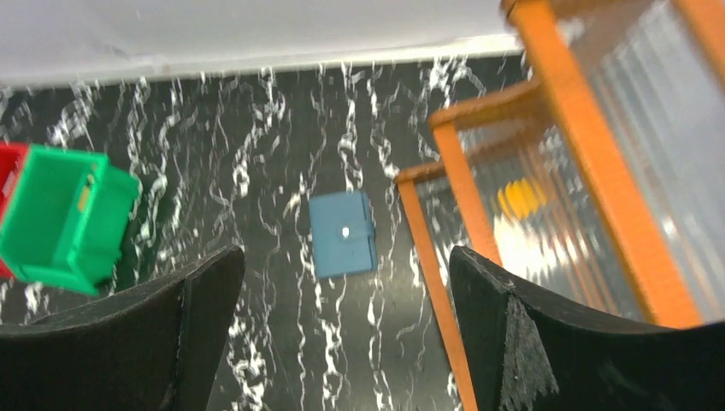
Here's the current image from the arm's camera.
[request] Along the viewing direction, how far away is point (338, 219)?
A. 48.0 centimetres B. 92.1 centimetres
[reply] A. 48.0 centimetres
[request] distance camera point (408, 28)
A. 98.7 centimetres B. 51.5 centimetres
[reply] B. 51.5 centimetres
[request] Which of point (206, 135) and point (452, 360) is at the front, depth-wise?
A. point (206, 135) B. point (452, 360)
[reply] B. point (452, 360)
